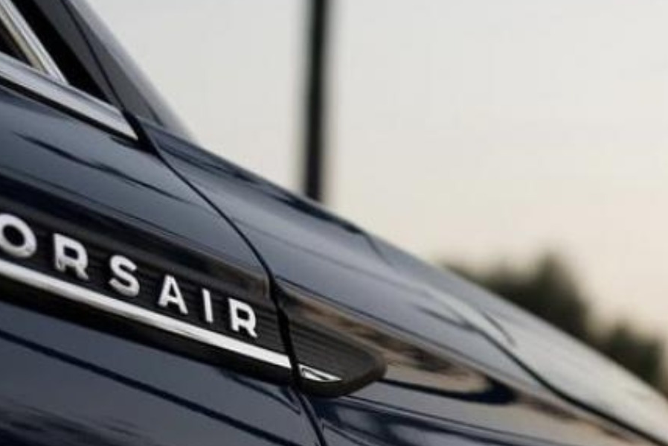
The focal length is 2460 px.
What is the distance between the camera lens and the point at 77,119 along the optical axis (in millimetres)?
1859

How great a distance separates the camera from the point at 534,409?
215cm

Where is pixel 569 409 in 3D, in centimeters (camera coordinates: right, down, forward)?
(21, 17, 222)

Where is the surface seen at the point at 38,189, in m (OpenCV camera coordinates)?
(-0.20, -0.02, 1.66)

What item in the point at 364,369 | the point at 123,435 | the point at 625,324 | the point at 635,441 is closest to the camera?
the point at 123,435

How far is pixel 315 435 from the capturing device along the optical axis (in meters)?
1.80

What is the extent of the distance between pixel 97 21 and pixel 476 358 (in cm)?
44

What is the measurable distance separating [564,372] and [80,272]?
0.80 metres

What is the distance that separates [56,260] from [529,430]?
0.62 m

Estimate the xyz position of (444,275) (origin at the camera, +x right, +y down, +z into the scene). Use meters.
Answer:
(0.11, 0.05, 2.36)

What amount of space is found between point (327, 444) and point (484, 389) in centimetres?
31

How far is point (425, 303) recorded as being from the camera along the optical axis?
215 cm

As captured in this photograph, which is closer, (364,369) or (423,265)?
(364,369)

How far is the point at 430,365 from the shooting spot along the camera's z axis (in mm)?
2029

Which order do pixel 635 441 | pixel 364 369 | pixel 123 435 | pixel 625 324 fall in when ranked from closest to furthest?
pixel 123 435
pixel 364 369
pixel 635 441
pixel 625 324

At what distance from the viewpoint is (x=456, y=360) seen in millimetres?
2076

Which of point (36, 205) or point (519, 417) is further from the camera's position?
point (519, 417)

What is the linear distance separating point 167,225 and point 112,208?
0.07m

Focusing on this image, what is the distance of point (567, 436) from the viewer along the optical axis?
218 cm

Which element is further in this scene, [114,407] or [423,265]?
[423,265]

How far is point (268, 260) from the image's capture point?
75.1 inches

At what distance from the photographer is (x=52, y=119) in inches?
71.0
